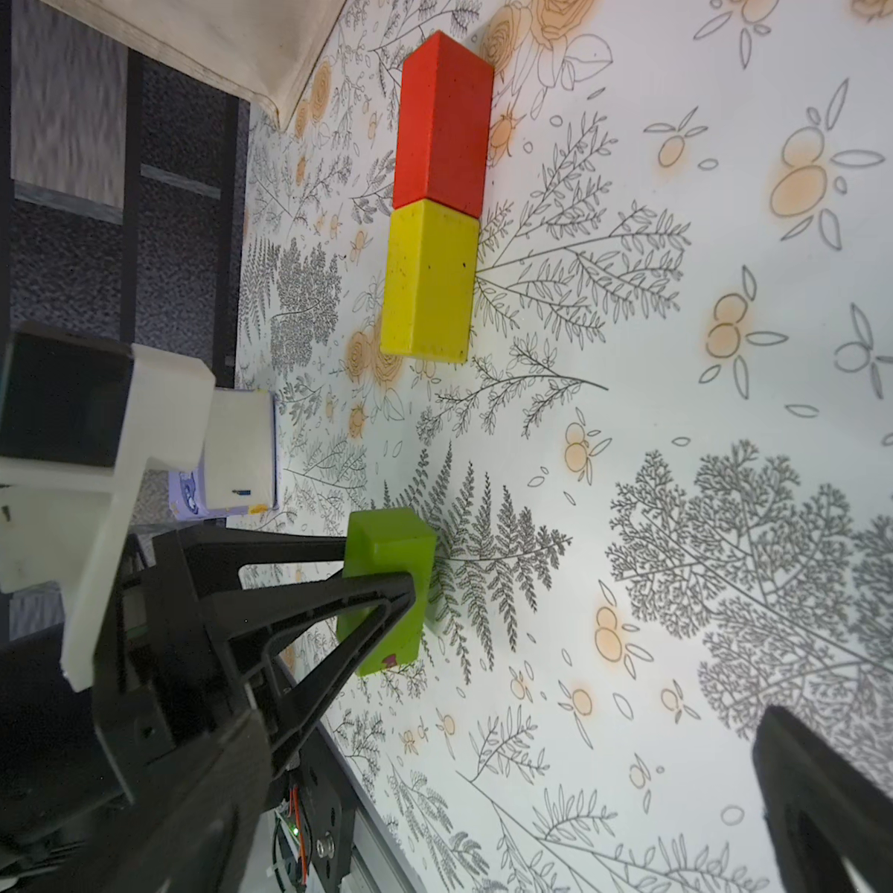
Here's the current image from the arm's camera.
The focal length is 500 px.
I'm aiming for the yellow block at x=430, y=234: left or right from here? left
I'm aiming for the green block at x=390, y=537: left or right from here? left
I'm aiming for the red block at x=445, y=103: left or right from here? left
